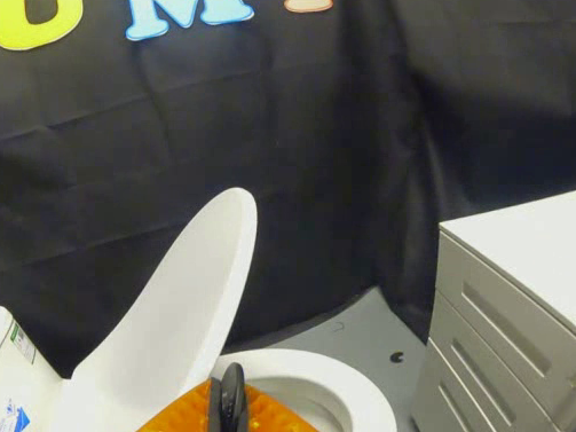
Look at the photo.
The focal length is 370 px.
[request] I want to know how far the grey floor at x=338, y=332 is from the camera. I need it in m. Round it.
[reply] 1.26 metres
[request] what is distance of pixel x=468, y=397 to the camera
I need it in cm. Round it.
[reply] 46 centimetres
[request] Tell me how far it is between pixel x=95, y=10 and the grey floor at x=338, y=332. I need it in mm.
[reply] 1401 millimetres
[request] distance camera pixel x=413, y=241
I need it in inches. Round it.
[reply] 50 inches
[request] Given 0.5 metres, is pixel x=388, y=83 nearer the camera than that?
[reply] no
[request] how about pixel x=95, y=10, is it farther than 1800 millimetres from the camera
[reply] no
